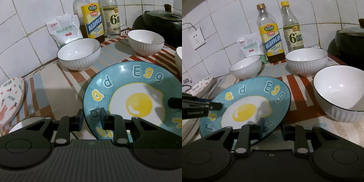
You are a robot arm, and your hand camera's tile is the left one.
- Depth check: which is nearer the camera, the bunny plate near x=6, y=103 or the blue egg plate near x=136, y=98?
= blue egg plate
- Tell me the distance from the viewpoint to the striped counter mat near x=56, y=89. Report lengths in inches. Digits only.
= 10.2
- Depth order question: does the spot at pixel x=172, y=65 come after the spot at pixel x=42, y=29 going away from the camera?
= Nope
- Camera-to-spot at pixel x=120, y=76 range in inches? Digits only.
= 8.3
